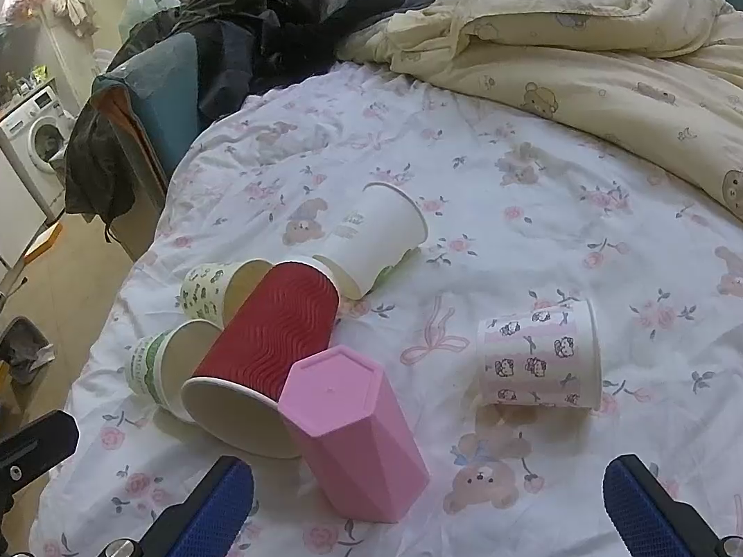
In this photo, the way the small printed cup at (385, 222) must go, left or right, to reach the white-and-green cup at (161, 360) is left.
Vertical direction in the photo, the white-and-green cup at (161, 360) to the small printed cup at (385, 222): up.
To place the pink cup at (339, 407) at the cream printed cup at (215, 288), the robot would have to move it horizontally to the left in the image.
the depth move for the cream printed cup at (215, 288) to reach the pink cup at (339, 407), relative to the camera, is closer
